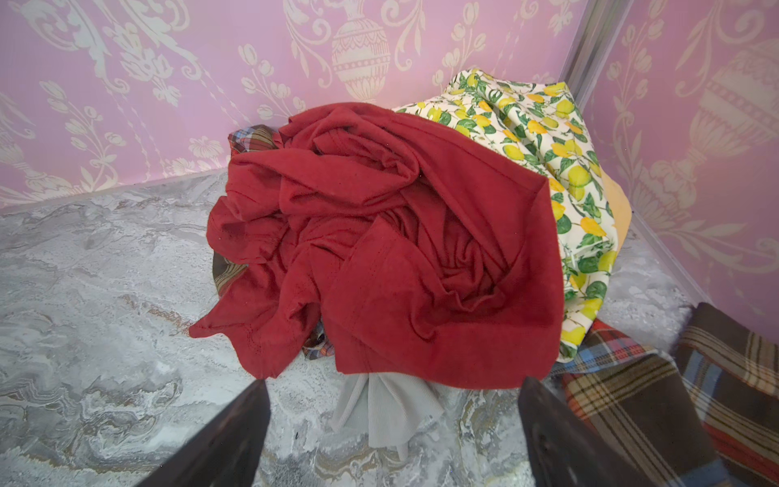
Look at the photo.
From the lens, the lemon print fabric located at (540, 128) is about 310 millimeters away.
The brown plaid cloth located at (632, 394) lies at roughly 194 millimeters from the camera.
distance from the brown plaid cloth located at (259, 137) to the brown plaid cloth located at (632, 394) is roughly 457 millimeters
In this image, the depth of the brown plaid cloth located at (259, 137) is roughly 373 millimeters.
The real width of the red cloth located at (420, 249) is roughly 215 millimeters.
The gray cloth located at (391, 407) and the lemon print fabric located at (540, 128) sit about 310 millimeters from each other.
